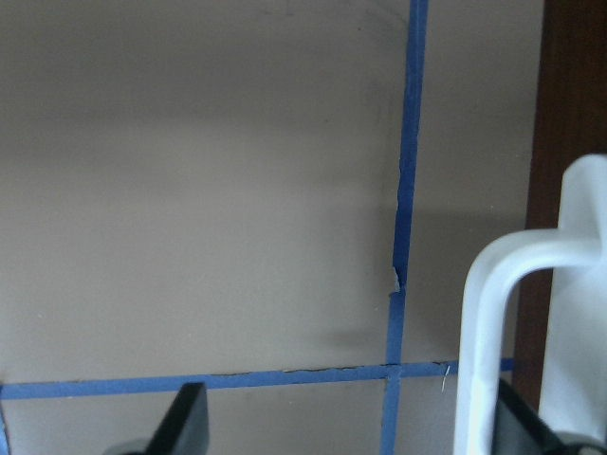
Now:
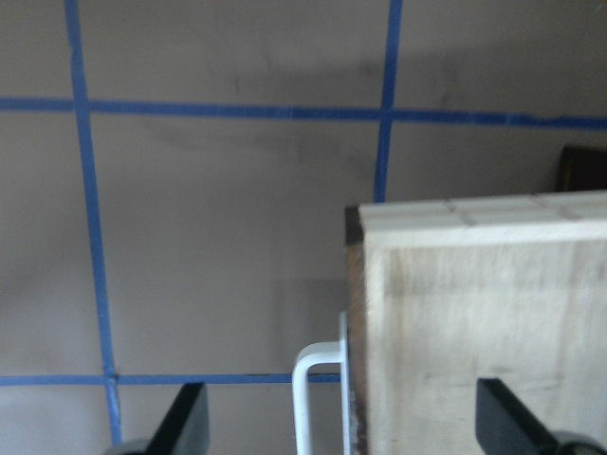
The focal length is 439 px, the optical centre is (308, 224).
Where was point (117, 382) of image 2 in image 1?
out of view
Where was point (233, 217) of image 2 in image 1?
[182, 114]
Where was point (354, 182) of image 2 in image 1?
[374, 56]
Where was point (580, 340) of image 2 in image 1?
out of view
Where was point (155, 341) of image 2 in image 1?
[59, 327]
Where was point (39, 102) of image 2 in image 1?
out of view
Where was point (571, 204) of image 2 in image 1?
out of view
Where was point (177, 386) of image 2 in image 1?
[100, 400]
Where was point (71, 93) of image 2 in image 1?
out of view
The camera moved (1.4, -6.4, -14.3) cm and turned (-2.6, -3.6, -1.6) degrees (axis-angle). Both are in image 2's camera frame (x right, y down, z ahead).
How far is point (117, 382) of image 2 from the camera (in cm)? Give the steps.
Same point in image 1: out of view, so can't triangulate
Depth ~ 40.9 cm
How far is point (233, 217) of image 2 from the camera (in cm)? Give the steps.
Same point in image 1: (182, 114)
Lens distortion: small
Without the rotation = (182, 114) rotated by (2.6, 3.6, 1.6) degrees = (213, 91)
Parallax in y = 91 - 217 = -126 px
Pixels from centre = 91 - 224 = -133 px
Depth = (focal length * move down - pixels from centre * move ahead) / parallax = (439 * (-6.4) - (-133) * (-14.3)) / (-126) = (-2809.6 - 1901.9) / (-126) = -4711.5 / (-126) = 37.4 cm
